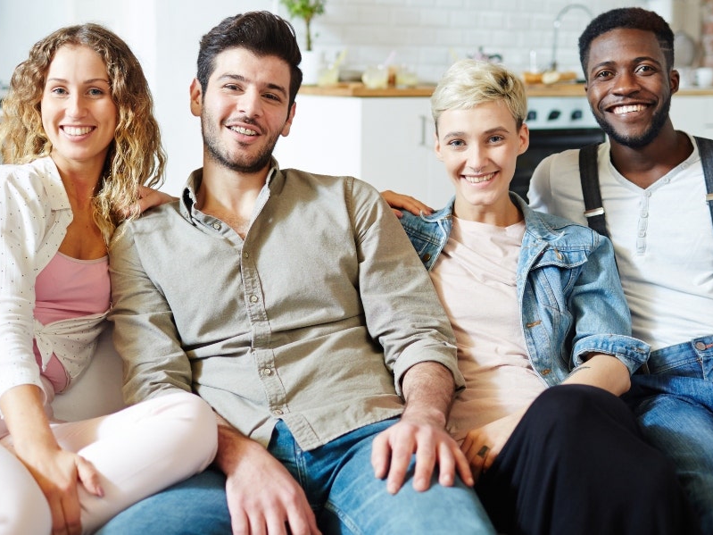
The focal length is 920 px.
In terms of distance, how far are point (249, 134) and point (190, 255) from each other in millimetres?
248

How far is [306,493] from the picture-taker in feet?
4.86

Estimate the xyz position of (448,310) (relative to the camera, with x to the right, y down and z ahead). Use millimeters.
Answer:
(174, 81, 1736)

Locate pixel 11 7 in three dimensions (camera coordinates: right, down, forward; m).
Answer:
(-1.69, -1.27, 4.58)

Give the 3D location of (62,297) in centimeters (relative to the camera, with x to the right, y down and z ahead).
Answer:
(-51, 5, 160)

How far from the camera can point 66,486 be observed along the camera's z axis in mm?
1292

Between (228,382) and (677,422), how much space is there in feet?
2.56

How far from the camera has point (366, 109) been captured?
3.57 m

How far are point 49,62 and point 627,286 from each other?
3.89ft

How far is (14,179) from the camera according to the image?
61.5 inches

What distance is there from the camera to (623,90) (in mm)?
1889

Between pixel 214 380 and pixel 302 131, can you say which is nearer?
pixel 214 380

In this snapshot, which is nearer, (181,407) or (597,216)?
(181,407)

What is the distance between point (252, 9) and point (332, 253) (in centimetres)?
269

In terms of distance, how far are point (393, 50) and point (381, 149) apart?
3.02 feet

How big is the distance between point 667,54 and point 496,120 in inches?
19.8

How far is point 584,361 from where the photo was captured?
171 centimetres

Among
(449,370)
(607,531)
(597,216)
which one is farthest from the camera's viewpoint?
(597,216)

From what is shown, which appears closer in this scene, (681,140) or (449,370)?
(449,370)

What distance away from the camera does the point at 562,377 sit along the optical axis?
1.69 metres

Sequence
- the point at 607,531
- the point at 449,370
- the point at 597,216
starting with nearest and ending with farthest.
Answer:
1. the point at 607,531
2. the point at 449,370
3. the point at 597,216

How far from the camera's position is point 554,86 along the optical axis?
4.01m

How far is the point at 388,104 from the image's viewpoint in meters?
3.62
